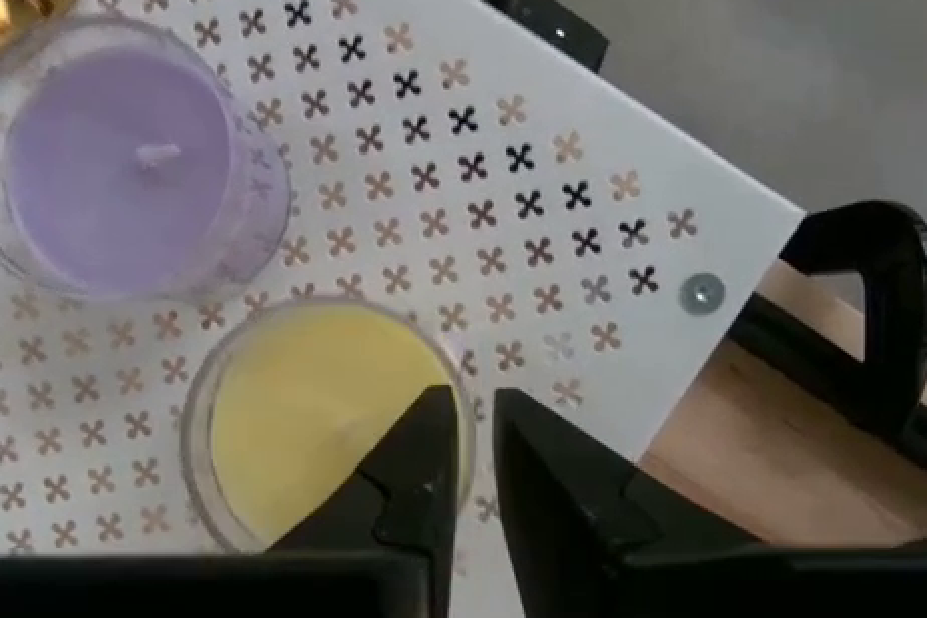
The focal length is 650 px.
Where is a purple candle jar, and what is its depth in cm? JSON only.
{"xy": [125, 177], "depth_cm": 12.3}
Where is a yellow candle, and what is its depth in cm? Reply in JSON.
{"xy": [336, 366], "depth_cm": 11.7}
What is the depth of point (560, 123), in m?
0.154
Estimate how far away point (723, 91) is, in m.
1.112
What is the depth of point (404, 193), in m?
0.155
